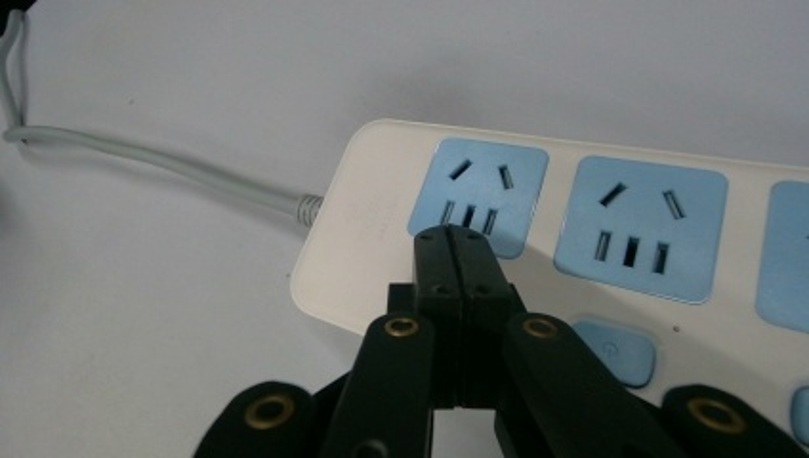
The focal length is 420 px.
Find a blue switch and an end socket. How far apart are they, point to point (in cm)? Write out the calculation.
Blue switch: pixel (615, 350), depth ≈ 9.2 cm
End socket: pixel (483, 191), depth ≈ 11.8 cm
Gap in the image plane ≈ 4.5 cm
Depth gap = 11.8 − 9.2 = 2.6 cm
Total distance = √(gap in the image plane² + depth gap²) = √(4.5² + 2.6²) = 5.2 cm
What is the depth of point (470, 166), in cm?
12.2
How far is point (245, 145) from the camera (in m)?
0.203
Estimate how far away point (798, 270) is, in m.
0.087
